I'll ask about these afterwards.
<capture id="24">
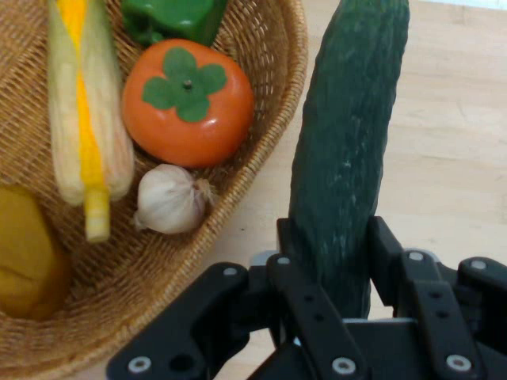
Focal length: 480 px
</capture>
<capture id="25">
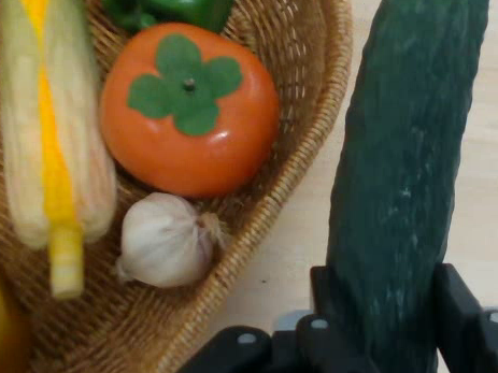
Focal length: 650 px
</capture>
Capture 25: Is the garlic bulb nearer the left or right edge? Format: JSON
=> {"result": "left"}
